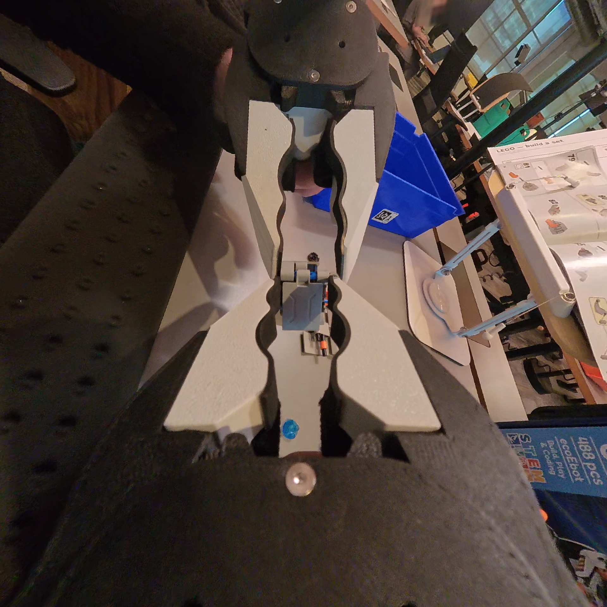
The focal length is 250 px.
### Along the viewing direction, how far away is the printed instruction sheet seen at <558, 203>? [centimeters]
35.5

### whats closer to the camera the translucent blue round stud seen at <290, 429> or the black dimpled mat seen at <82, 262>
black dimpled mat

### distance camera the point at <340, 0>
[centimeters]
13.8

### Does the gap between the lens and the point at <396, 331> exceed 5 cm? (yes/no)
Yes

